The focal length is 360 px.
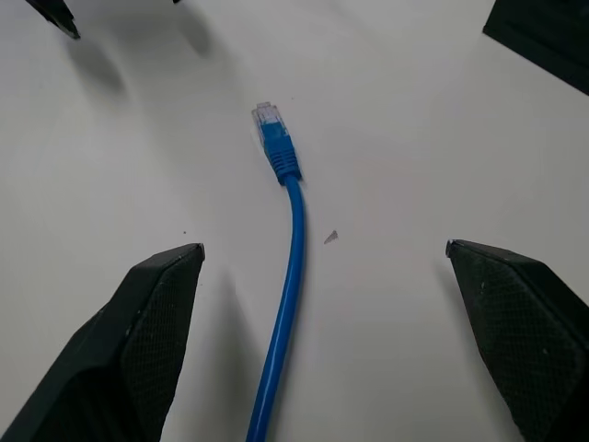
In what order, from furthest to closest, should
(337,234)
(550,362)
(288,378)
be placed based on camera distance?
(337,234) > (288,378) > (550,362)

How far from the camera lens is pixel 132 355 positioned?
0.195 feet

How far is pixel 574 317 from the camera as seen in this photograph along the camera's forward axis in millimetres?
60

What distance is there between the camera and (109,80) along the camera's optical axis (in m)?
0.19

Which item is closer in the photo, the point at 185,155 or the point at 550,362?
the point at 550,362

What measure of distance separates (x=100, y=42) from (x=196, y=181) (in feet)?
0.39

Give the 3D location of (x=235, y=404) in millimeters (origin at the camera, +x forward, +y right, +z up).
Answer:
(101, -15, -52)

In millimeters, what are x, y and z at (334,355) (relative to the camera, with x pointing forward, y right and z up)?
(110, 14, -41)

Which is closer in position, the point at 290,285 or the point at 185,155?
the point at 290,285

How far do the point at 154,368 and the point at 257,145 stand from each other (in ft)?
0.37

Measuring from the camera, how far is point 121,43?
20.2cm

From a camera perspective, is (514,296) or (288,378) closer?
(514,296)

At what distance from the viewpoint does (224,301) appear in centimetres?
12.0

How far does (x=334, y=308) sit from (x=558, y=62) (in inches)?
6.64

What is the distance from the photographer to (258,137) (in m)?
0.16

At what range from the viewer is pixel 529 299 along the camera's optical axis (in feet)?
0.22

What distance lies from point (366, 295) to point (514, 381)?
0.177 ft

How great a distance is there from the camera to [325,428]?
9.9 centimetres

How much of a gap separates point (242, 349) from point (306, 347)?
0.02 metres

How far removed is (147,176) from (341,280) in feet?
0.30

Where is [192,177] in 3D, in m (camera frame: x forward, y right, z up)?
(0.153, -0.041, 0.018)

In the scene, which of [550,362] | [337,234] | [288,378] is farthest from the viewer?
[337,234]

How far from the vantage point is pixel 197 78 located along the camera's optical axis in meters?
0.19
